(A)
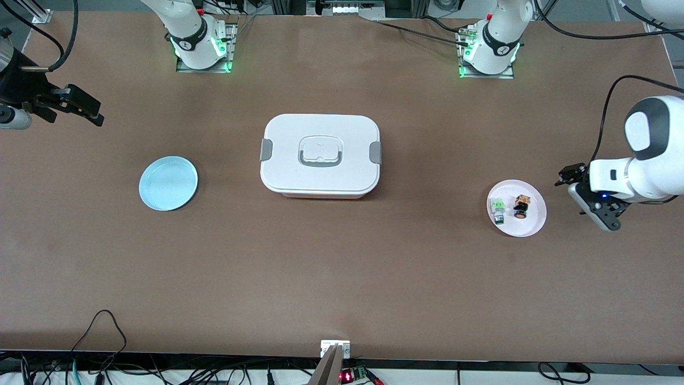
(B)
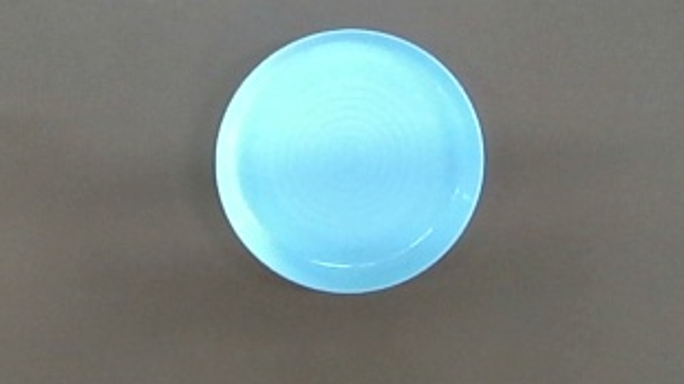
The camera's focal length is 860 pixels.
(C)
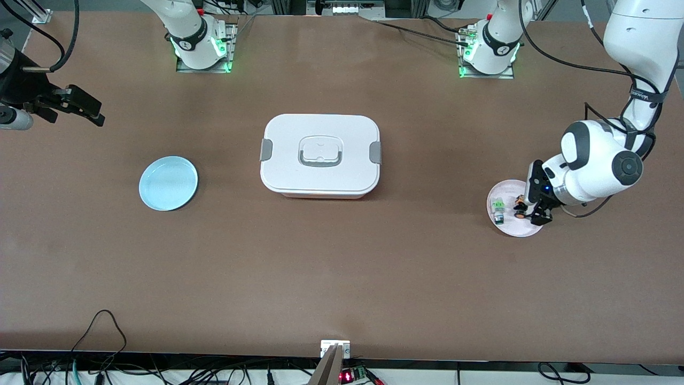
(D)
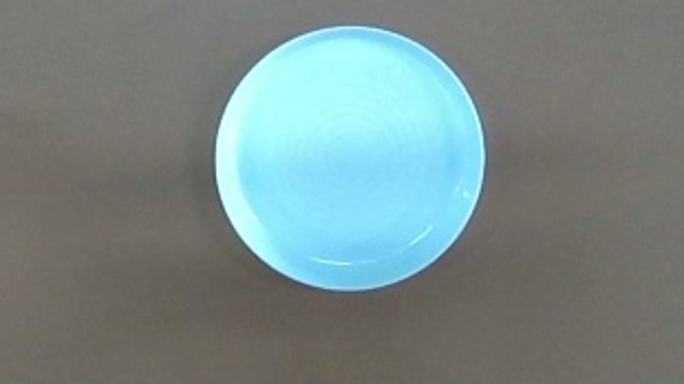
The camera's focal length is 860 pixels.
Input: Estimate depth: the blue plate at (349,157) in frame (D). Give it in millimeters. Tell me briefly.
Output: It's roughly 599 millimetres from the lens.
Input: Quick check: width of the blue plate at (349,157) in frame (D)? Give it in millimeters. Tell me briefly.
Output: roughly 187 millimetres
